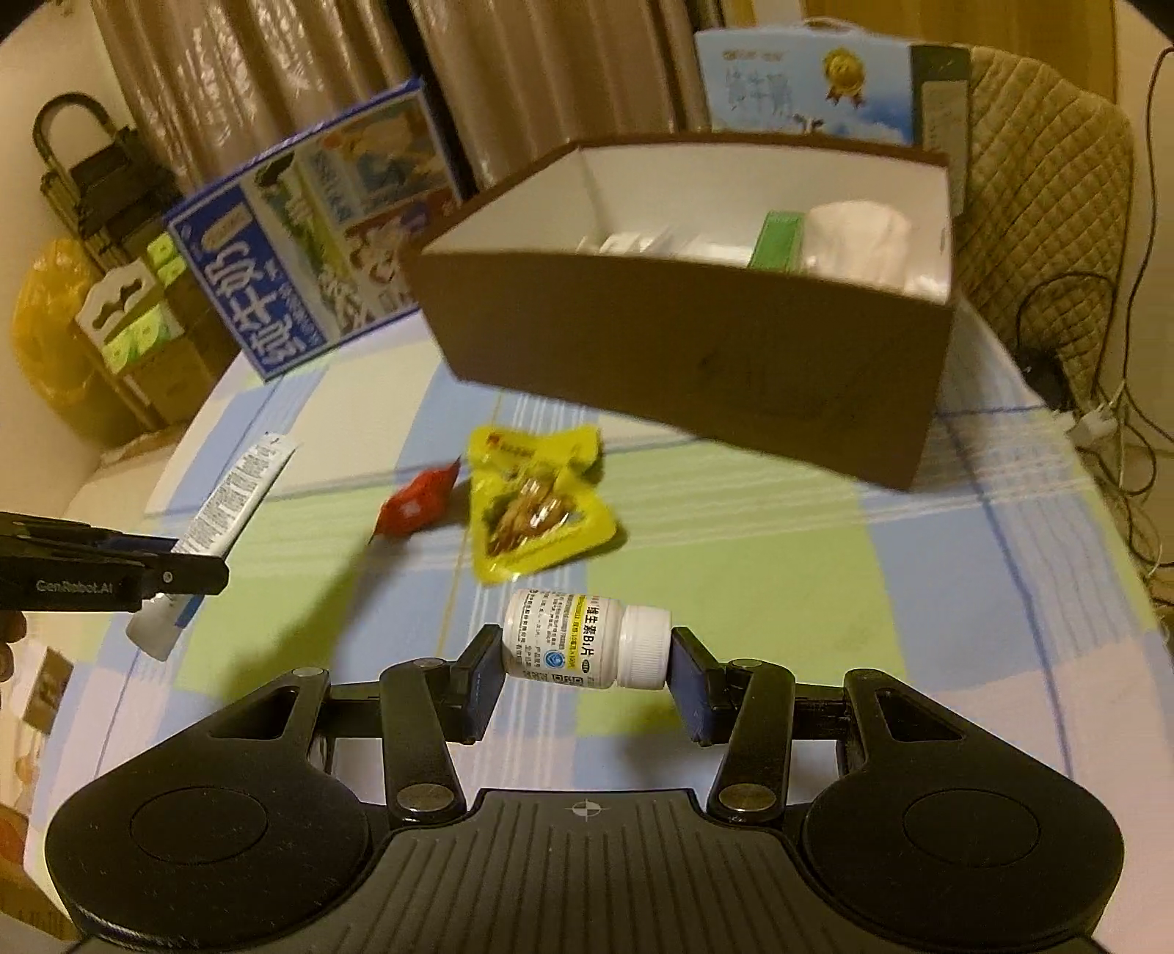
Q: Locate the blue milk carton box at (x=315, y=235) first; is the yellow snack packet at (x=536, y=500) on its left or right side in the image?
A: Right
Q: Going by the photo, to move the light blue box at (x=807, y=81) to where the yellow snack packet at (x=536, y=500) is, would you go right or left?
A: Left
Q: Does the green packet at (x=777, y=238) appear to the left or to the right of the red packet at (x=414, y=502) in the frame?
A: Right
